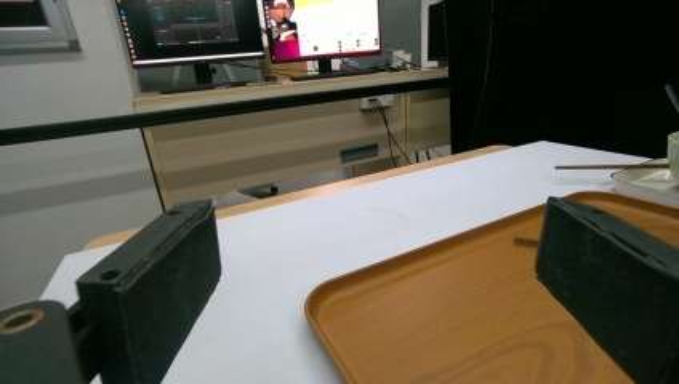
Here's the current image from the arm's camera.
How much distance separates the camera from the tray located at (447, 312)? It's 0.250 m away.
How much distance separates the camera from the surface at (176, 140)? It's 1.318 m away.
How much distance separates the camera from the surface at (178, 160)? It's 1.346 m away.
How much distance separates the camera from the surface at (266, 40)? It's 1.698 m away.
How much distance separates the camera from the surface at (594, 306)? It's 0.078 m away.
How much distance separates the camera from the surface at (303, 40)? It's 1.718 m away.
